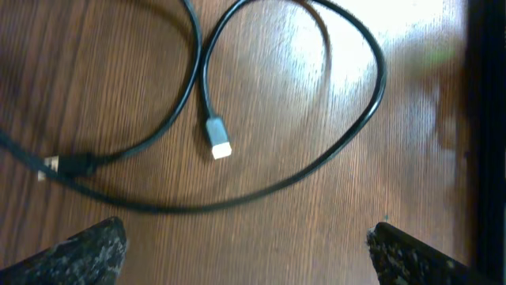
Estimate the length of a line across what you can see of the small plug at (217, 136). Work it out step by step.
Real span ≈ 2.8 cm
Opposite edges: (212, 117), (223, 156)
Span in the image = √((223 − 212)² + (156 − 117)²) = 41 px
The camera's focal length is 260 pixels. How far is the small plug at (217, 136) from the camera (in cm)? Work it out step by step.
Distance from the camera = focal length × real span / span in the image = 260 × 2.8 / 41 = 17.8 cm
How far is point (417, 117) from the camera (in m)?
0.217
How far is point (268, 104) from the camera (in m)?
0.193
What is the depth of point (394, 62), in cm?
21.6
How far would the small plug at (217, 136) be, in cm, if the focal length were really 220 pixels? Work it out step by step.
Distance from the camera = focal length × real span / span in the image = 220 × 2.8 / 41 = 15.0 cm
